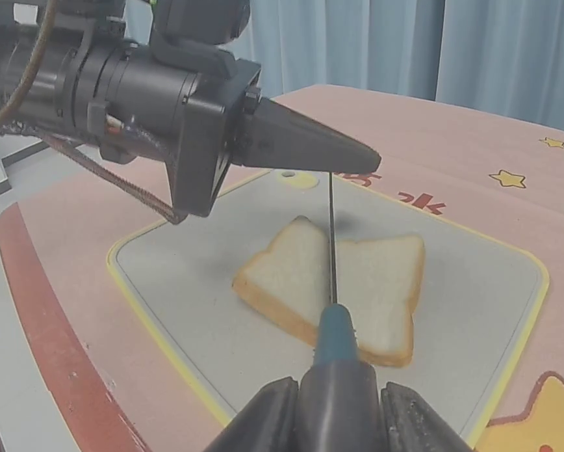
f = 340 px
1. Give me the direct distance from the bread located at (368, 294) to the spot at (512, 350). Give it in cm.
8.2 cm
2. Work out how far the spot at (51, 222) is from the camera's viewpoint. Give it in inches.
11.9 in
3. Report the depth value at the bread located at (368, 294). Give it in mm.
173 mm
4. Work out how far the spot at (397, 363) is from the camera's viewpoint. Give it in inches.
5.7 in
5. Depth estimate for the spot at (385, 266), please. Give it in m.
0.186 m
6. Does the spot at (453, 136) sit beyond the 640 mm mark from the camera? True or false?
false
